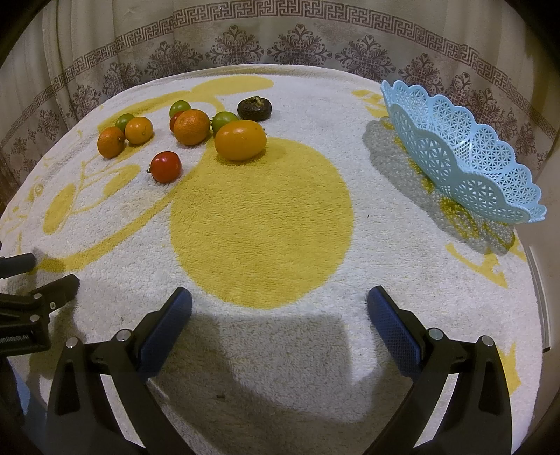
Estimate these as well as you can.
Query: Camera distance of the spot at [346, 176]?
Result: 16.0 cm from the camera.
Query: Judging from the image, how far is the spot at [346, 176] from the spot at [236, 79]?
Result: 32.3 cm or so.
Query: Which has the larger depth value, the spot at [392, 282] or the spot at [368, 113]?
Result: The spot at [368, 113] is the farther one.
